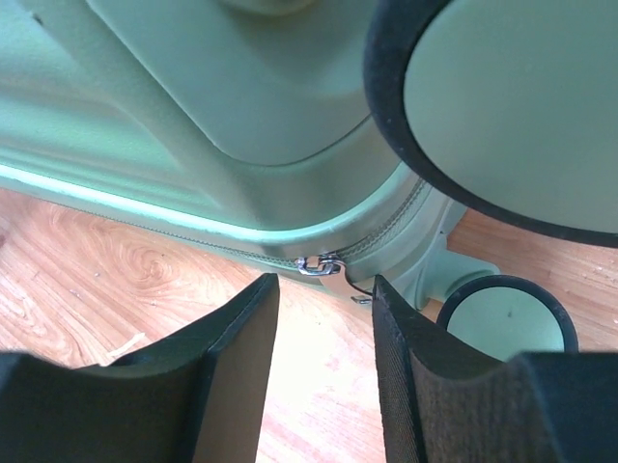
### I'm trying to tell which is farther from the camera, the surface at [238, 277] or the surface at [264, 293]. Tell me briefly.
The surface at [238, 277] is further.

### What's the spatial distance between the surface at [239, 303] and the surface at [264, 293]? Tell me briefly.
The distance is about 9 mm.

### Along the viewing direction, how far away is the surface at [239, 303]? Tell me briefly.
Approximately 113 mm.

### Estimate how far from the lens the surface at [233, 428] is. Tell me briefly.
Around 83 mm.

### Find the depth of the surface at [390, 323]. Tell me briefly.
It's roughly 96 mm from the lens.

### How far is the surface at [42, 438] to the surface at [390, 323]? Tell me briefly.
Just about 73 mm.

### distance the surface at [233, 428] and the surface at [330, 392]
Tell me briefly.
159 mm or so.

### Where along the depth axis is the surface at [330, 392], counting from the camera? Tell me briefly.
Somewhere near 232 mm.

